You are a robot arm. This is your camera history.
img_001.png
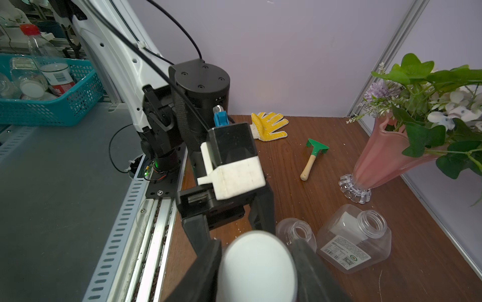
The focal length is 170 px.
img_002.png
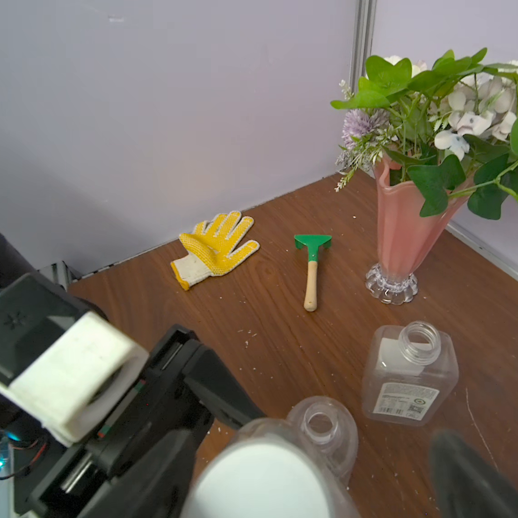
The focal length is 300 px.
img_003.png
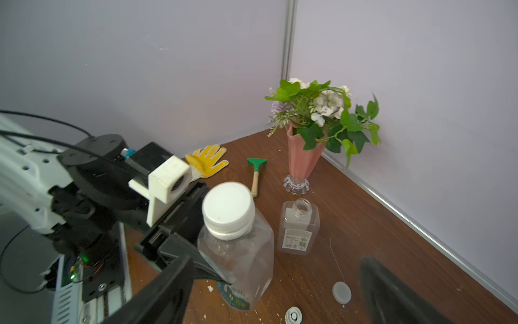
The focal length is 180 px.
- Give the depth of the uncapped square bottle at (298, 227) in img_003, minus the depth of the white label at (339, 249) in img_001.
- 75 millimeters.
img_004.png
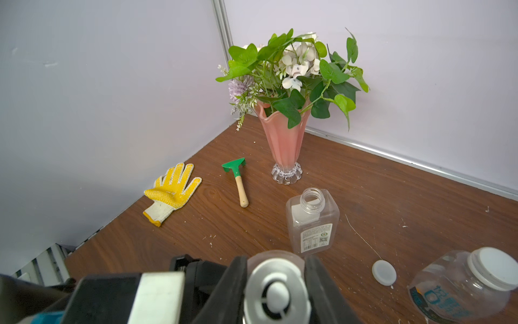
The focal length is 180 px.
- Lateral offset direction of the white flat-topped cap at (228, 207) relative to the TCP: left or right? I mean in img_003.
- Left.
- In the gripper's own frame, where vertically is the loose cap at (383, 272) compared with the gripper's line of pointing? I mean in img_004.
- 251 millimeters down.
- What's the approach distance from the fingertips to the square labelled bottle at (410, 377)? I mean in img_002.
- 182 millimeters.
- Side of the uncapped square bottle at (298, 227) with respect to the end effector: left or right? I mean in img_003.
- Right.
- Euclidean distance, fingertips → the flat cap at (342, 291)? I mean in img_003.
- 436 millimeters.
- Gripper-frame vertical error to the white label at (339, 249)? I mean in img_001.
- 216 millimeters down.
